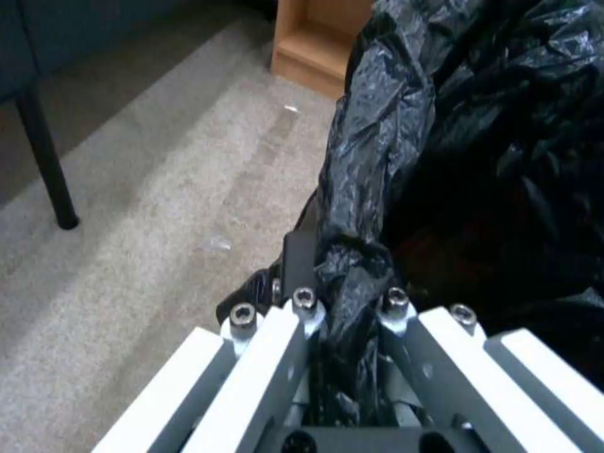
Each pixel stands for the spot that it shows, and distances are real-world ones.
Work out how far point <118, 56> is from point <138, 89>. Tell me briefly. My estimate is 14.0 centimeters.
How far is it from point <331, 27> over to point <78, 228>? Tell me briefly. Close to 88.8 centimeters.
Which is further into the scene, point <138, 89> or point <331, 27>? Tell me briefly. That would be point <331, 27>.
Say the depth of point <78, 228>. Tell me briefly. Its depth is about 49.5 centimeters.
